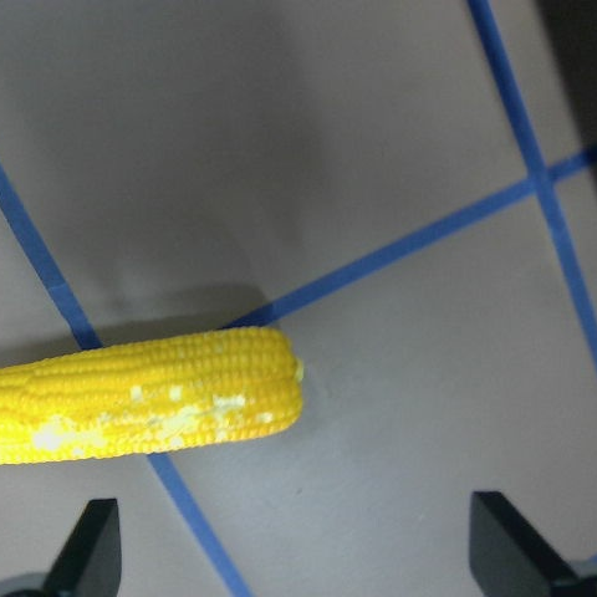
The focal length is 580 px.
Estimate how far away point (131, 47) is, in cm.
25.9
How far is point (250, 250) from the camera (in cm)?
28.5
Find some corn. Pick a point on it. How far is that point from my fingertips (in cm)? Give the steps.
Where the fingertips would meet: pixel (290, 507), depth ≈ 16.0 cm
Corn: pixel (190, 391), depth ≈ 24.6 cm
Ahead = object depth - fingertip depth = 24.6 - 16.0 = 8.6 cm
Right of the fingertips ≈ -3.6 cm
Down from the fingertips ≈ -1.9 cm
Total distance = √(ahead² + right² + down²) = √(8.6² + (-3.6)² + (-1.9)²) = 9.5 cm
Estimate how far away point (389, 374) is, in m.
0.31
